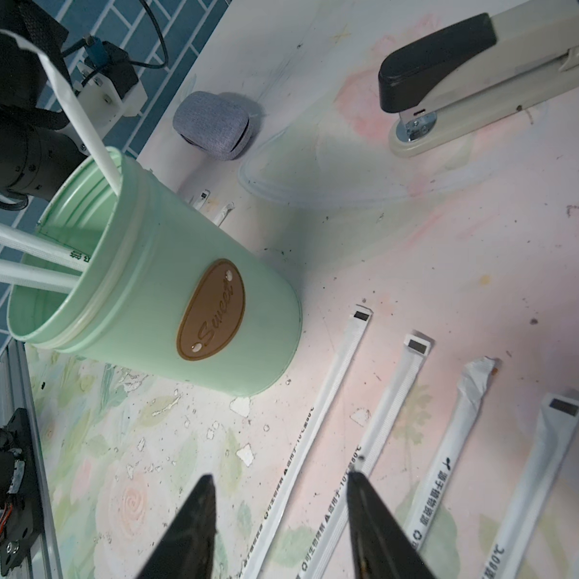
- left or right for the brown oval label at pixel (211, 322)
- left
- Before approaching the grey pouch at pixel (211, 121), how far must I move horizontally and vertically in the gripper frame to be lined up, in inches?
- left: 3.0 inches; up: 3.6 inches
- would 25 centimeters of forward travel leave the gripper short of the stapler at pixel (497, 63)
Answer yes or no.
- no
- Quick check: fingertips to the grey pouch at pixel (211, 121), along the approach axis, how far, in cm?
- 37.5 centimeters
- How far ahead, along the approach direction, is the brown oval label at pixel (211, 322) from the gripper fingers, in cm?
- 9.8 centimeters
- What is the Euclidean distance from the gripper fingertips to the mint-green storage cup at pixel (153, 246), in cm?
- 11.0 centimeters
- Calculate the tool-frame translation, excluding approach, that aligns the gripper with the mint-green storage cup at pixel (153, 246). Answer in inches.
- left: 2.2 inches; up: 1.6 inches
